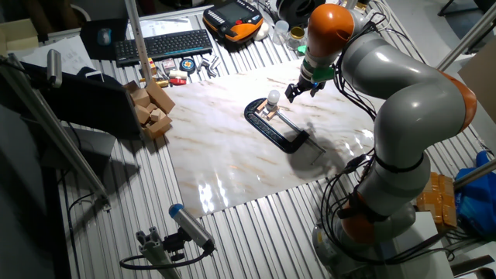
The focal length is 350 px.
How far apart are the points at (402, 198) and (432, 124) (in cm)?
24.1
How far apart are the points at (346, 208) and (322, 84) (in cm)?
49.4
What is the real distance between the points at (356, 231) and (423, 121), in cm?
38.8
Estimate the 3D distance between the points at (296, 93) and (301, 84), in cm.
5.2
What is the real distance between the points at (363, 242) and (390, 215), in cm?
11.8
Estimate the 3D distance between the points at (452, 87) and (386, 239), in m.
0.45
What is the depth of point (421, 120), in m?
0.69
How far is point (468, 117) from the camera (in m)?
0.72
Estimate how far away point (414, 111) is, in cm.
69.7
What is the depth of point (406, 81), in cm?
80.5
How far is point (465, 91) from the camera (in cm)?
73.1
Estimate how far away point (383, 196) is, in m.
0.88
